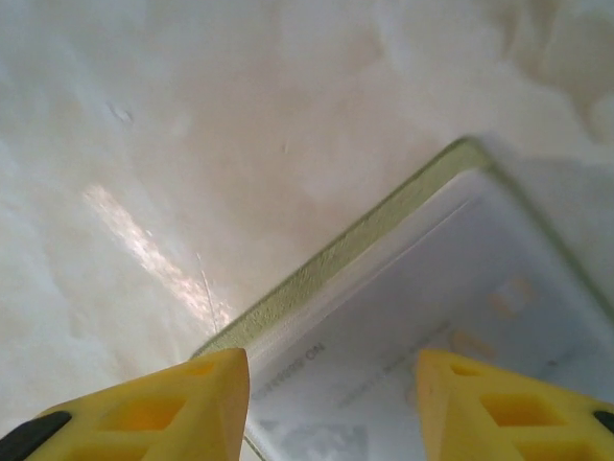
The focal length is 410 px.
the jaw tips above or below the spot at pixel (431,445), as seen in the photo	Above.
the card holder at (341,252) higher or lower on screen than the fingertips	Higher.
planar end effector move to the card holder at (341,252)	Right 0.002 meters and up 0.013 meters.
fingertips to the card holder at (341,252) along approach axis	0.030 meters.
